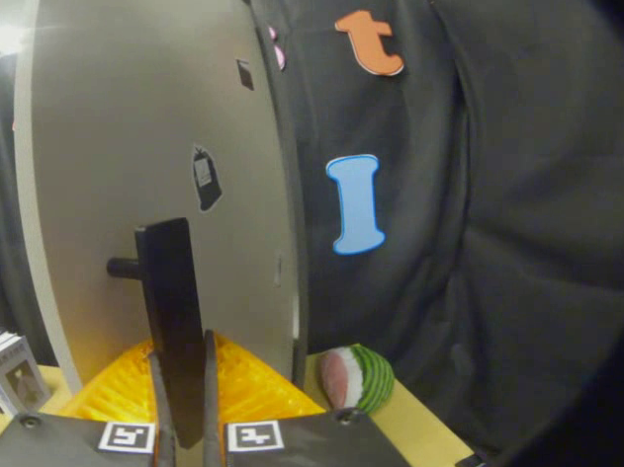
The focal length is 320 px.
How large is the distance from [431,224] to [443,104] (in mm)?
390

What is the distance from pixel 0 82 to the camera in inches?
20.14

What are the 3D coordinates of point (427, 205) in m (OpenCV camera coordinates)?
(0.331, -0.078, 0.870)

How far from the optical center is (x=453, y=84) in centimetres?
83.1

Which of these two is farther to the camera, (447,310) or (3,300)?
(447,310)

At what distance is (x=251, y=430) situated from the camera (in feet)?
0.234

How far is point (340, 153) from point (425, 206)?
294 mm

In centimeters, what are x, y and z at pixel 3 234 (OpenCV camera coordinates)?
(-79.3, 2.5, 56.6)

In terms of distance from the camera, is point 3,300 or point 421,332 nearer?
point 3,300

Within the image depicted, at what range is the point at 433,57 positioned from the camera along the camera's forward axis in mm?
807

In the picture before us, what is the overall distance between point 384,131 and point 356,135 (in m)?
0.084

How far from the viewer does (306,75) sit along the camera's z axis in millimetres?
751

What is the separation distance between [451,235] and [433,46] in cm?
64.0

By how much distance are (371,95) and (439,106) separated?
0.222m

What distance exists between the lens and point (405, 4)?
758 mm

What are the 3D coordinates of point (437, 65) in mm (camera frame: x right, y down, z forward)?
(438, -541, 813)

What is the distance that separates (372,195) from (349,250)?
0.169m

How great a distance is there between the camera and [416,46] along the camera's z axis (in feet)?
2.595

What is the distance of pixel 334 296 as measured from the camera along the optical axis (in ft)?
2.838

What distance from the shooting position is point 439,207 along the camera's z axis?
0.876m
